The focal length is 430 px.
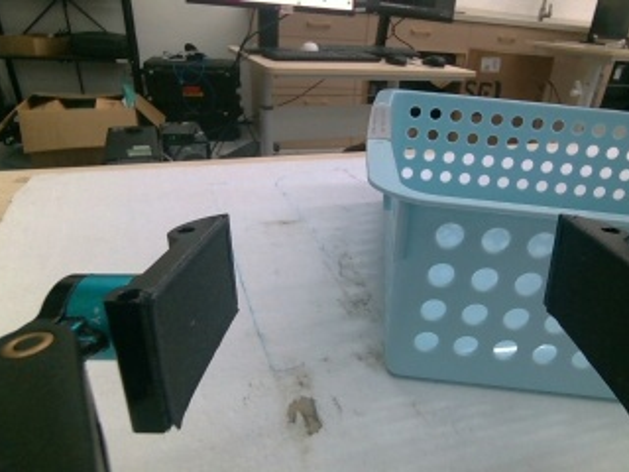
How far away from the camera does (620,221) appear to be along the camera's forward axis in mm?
121

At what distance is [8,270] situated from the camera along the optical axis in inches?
9.48

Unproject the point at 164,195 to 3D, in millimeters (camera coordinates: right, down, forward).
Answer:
(-112, -30, 333)

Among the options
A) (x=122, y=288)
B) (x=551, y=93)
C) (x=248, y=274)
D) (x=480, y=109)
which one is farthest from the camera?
(x=551, y=93)

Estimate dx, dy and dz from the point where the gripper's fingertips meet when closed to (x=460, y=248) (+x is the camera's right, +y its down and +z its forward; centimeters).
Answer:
(3.0, -0.3, 3.1)

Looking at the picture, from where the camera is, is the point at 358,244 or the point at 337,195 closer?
the point at 358,244

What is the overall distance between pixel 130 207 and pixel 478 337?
25.5 cm

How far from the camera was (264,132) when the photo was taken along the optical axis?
1803 millimetres

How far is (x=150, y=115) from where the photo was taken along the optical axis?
93.34 inches

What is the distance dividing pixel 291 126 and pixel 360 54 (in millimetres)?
453

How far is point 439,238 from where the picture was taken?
14.3cm

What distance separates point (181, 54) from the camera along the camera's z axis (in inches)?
104.39

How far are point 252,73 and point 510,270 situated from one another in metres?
2.76

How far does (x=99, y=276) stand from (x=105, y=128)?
7.751 ft

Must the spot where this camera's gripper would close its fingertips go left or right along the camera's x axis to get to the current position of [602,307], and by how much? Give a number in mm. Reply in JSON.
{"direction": "right", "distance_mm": 37}

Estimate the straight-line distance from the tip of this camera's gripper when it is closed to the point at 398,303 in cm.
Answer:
5.2

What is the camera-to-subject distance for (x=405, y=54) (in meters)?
1.72

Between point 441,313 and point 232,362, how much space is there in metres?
0.09

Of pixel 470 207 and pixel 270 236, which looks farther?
pixel 270 236

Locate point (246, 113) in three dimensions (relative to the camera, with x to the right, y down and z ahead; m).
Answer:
(-0.434, -0.801, 2.829)

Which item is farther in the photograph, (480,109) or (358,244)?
(480,109)

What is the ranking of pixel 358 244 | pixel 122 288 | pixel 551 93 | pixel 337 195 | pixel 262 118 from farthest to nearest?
pixel 551 93 → pixel 262 118 → pixel 337 195 → pixel 358 244 → pixel 122 288

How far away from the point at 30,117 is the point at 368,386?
93.96 inches

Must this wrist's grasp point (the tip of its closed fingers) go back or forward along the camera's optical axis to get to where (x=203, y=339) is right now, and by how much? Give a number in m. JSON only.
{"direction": "back", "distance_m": 0.027}

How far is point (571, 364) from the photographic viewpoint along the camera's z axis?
160 mm

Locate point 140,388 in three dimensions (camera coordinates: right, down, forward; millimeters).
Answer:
(-28, 24, 71)

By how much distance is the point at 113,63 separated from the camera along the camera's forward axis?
259.0 centimetres
